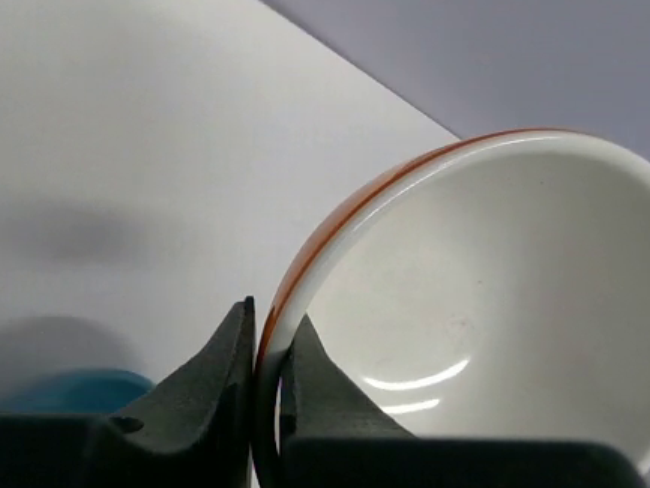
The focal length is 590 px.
The 3D distance between point (638, 404) and point (547, 221) comes to 5.7 cm.
distance from point (560, 225) to point (347, 407) is roughly 9.6 cm
Along the camera's viewing axis, point (361, 117) is 50.6 cm out.
